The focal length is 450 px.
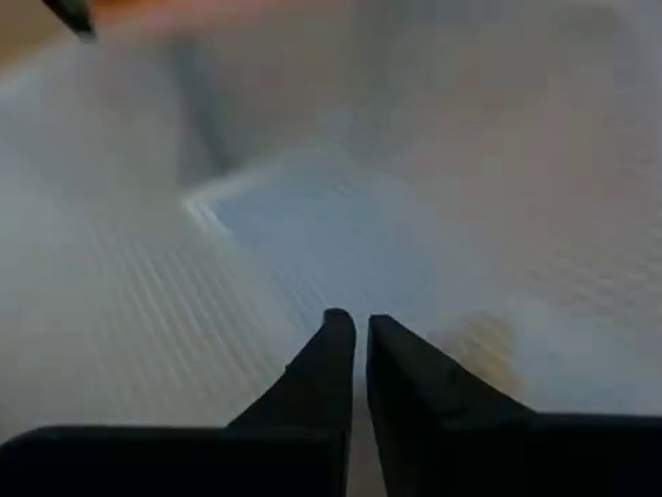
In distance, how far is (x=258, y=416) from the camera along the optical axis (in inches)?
2.26

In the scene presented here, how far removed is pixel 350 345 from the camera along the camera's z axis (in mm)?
82

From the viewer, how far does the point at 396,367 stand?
0.073m

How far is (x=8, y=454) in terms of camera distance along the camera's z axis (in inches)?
1.29

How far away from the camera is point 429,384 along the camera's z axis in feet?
0.219

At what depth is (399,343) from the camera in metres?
0.083

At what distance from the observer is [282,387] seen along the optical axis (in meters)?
0.065

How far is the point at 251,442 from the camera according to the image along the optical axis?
0.033 m

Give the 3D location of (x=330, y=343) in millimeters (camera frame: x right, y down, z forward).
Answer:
(0, 18, 83)

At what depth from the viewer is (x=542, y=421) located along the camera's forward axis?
3.7cm
